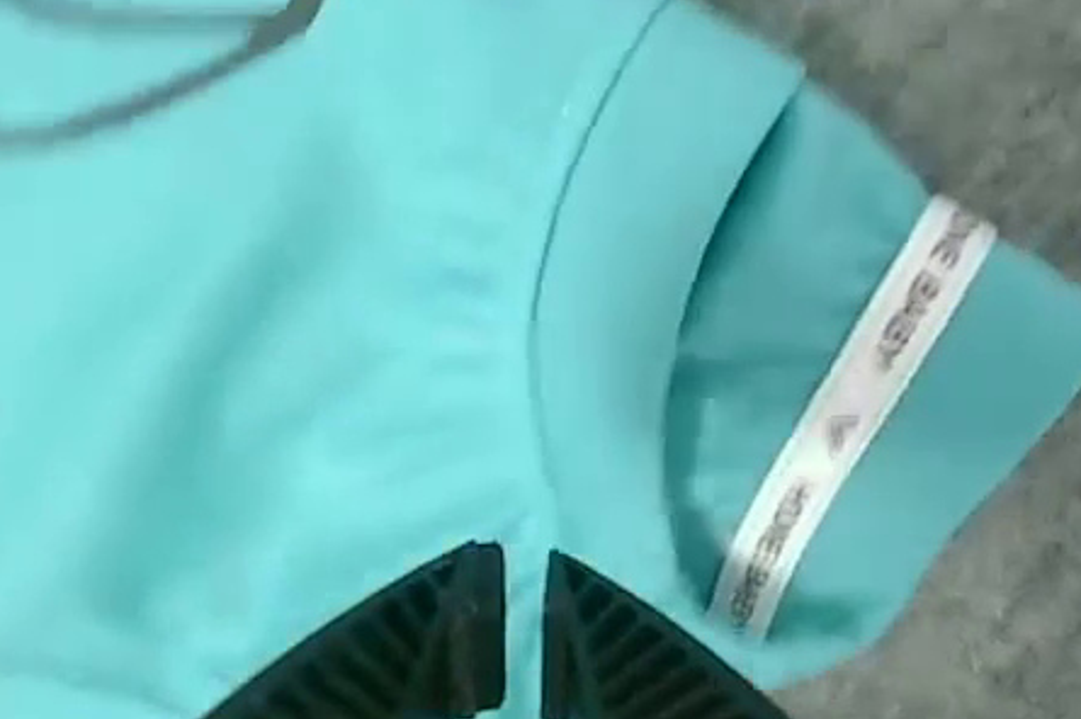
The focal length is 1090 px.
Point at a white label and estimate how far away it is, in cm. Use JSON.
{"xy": [907, 314], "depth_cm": 16.1}
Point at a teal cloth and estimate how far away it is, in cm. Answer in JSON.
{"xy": [506, 258], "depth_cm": 15.5}
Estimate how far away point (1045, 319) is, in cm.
16.2
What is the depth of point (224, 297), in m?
0.159
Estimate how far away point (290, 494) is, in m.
0.168
